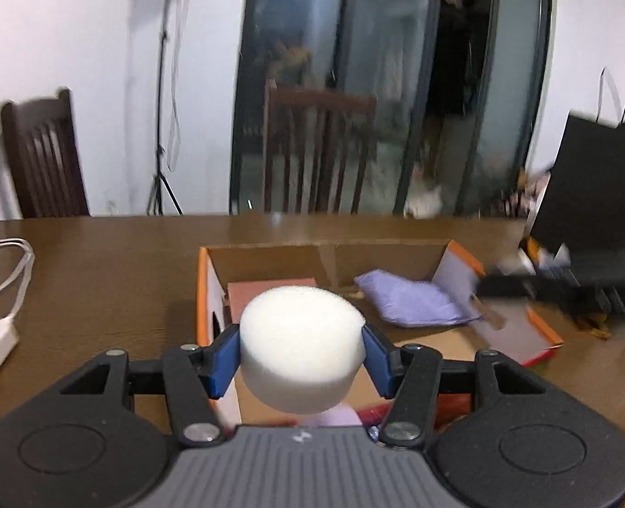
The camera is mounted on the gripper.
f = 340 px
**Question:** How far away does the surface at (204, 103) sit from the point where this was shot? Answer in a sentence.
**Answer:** Seen from the camera, the surface at (204, 103) lies at a depth of 1.59 meters.

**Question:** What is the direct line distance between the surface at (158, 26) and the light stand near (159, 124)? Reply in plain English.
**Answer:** Straight-line distance, the surface at (158, 26) to the light stand near (159, 124): 0.53 meters.

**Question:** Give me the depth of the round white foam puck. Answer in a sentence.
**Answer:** The distance between the camera and the round white foam puck comes out to 0.13 meters.

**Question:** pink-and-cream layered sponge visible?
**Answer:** No.

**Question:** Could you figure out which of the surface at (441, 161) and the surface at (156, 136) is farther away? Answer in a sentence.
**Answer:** Of the surface at (441, 161) and the surface at (156, 136), the one with the larger depth is the surface at (441, 161).

